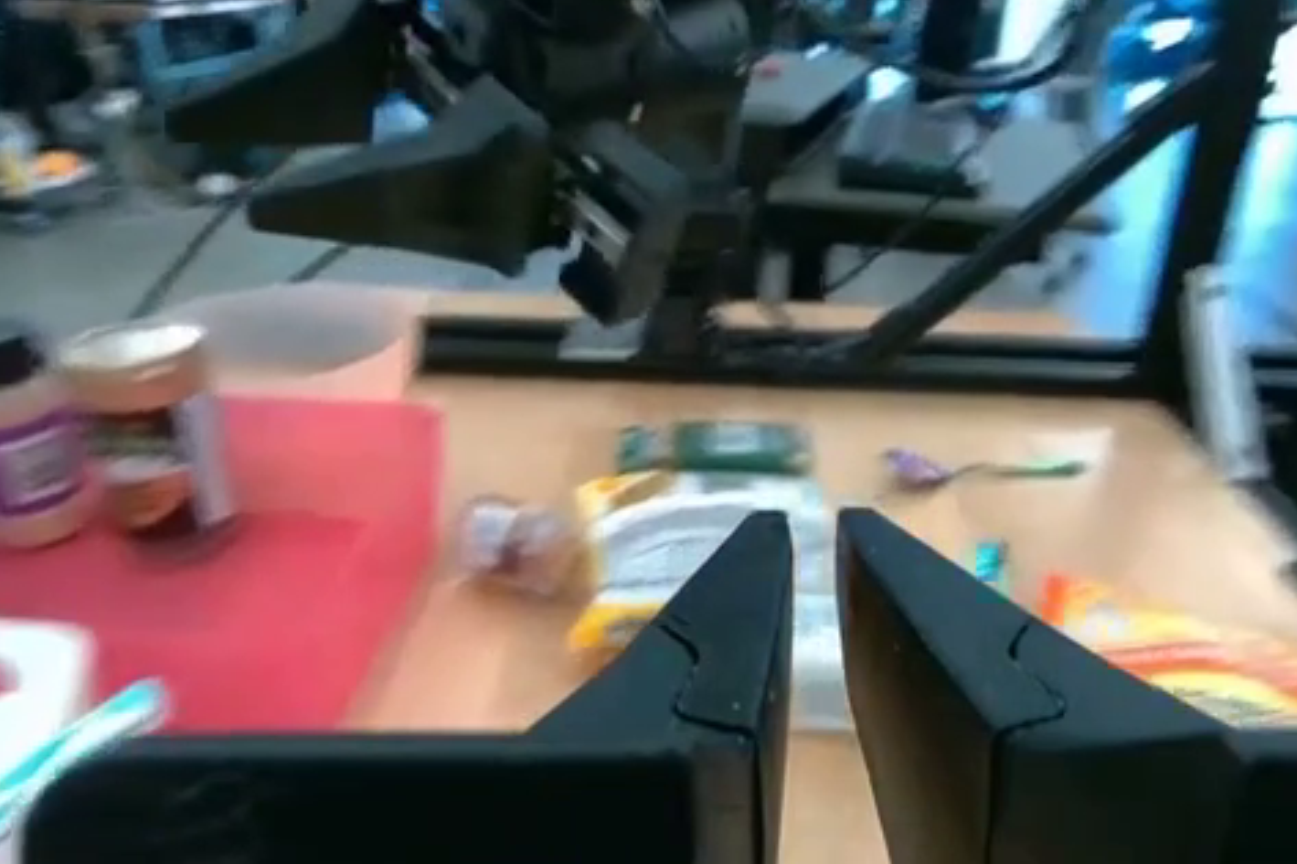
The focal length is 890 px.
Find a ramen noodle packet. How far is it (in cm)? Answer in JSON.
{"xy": [1257, 678], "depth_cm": 34.6}
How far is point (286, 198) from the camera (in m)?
0.23
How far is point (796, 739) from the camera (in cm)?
36.2
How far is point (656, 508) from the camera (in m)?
0.43
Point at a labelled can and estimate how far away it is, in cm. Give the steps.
Position in the image: (138, 360)
Opposite edges: (128, 325), (167, 544)
Apparent span = √((167 - 128)² + (544 - 325)²) = 222 px
Actual span ≈ 10.8 cm
Distance from the camera = focal length × actual span / apparent span = 890 × 10.8 / 222 = 43.3 cm
